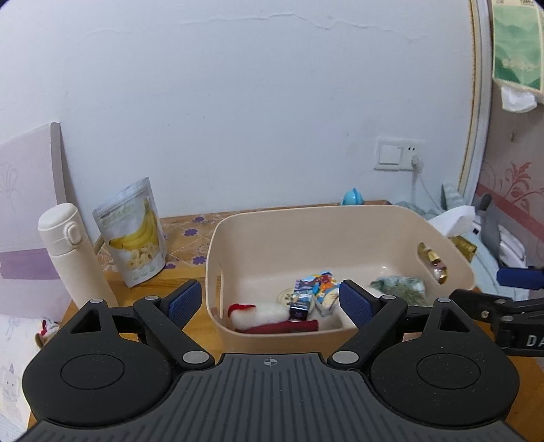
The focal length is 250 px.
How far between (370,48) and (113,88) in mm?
585

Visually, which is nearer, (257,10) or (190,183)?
(257,10)

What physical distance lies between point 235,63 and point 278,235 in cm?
36.5

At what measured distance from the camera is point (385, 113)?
545mm

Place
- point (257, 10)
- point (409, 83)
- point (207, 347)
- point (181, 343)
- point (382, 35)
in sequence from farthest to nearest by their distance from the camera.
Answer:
point (409, 83) → point (382, 35) → point (257, 10) → point (207, 347) → point (181, 343)

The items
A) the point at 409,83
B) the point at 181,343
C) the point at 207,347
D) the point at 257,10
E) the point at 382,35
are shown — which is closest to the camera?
the point at 181,343

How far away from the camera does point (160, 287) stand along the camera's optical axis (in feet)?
1.230

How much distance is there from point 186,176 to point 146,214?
18.5 cm

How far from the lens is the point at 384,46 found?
1.498ft

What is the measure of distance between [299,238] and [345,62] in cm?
41.9

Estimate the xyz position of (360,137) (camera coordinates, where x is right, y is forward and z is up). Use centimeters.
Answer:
(21.8, 56.8, 20.8)

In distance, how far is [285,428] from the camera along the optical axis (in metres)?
0.038

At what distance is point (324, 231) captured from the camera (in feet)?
1.183

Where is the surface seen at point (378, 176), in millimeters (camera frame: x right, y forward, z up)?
(289, 629, 124)

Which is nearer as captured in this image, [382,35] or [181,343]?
[181,343]

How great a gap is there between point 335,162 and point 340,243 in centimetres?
28.5

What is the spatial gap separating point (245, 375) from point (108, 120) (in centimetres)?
58.4

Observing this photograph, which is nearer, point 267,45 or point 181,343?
point 181,343

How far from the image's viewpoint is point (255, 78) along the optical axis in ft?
1.525

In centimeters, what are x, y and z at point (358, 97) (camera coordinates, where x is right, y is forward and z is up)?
(20.4, 51.7, 29.4)

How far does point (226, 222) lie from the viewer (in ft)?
1.070

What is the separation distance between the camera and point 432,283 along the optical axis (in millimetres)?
296

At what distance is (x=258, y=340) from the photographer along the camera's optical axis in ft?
0.574
